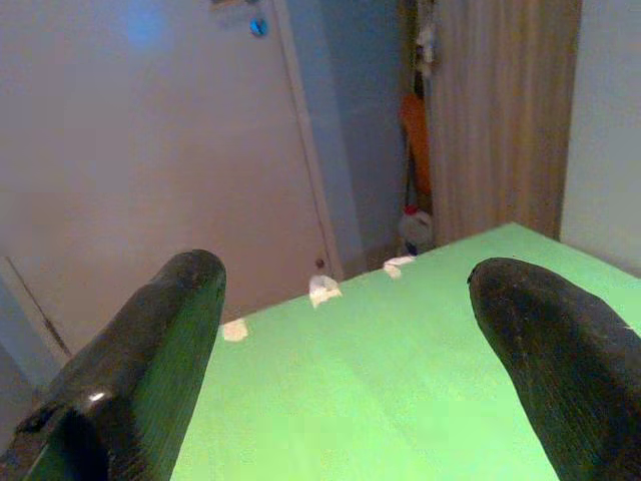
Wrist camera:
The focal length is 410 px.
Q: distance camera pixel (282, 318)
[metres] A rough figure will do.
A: 0.57 metres, roughly.
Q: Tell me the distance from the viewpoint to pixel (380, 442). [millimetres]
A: I'd estimate 373 millimetres.
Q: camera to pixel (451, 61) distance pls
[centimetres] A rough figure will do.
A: Around 85 centimetres.
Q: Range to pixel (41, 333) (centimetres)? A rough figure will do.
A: It's about 111 centimetres away.
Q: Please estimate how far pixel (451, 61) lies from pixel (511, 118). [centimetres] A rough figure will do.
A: ~21 centimetres
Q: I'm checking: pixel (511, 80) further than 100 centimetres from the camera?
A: Nope
